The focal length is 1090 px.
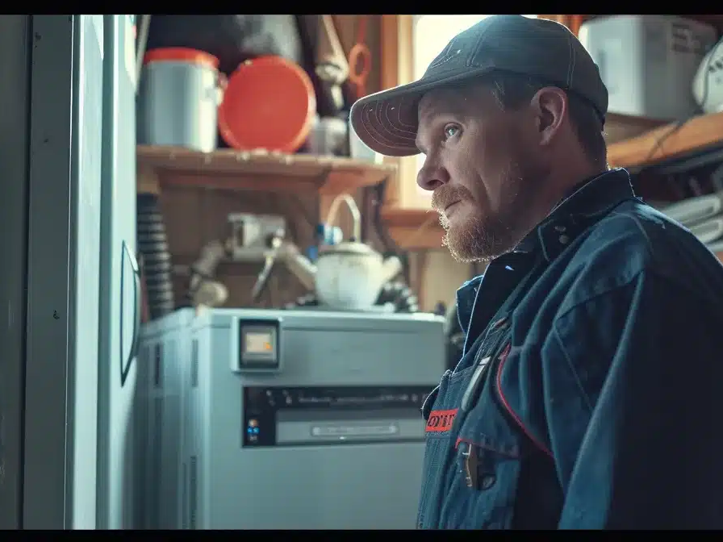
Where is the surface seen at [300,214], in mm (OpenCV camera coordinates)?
(-182, -170, 3258)

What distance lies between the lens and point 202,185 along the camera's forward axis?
10.2 feet

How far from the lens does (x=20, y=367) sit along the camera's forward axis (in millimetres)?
1312

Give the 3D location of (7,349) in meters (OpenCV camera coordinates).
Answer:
(-0.42, 0.09, 1.31)

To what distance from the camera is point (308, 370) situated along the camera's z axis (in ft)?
7.95

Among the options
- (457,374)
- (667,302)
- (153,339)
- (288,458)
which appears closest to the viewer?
(667,302)

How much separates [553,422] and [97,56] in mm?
973

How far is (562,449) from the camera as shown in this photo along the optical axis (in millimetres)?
962

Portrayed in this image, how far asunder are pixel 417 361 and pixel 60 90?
1.36 metres

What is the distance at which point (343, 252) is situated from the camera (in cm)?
267

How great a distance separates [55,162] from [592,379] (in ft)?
2.37

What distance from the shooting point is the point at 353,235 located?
309 centimetres

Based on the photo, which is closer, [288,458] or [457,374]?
[457,374]

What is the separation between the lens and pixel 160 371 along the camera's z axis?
2.72 m

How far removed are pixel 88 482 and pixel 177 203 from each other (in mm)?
1727

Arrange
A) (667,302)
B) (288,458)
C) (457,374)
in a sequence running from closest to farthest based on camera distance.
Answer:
1. (667,302)
2. (457,374)
3. (288,458)

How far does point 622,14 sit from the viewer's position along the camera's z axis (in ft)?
9.31

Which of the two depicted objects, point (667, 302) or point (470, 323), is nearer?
point (667, 302)

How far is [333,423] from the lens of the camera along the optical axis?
243 centimetres

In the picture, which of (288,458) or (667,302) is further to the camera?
(288,458)

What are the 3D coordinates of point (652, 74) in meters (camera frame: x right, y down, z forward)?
(0.73, -0.50, 2.73)

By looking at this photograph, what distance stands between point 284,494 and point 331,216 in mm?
845

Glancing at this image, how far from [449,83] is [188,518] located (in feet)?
4.56
